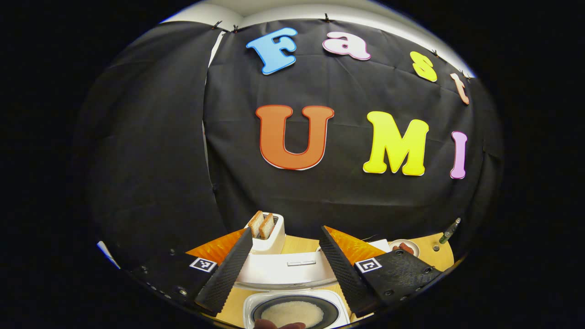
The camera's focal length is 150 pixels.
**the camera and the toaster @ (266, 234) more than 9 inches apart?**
Yes.

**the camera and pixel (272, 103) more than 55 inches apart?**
No.

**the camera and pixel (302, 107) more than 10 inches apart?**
Yes.

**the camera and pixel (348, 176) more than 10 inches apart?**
Yes.

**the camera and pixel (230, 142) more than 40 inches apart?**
No.

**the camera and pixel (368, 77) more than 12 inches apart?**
Yes.

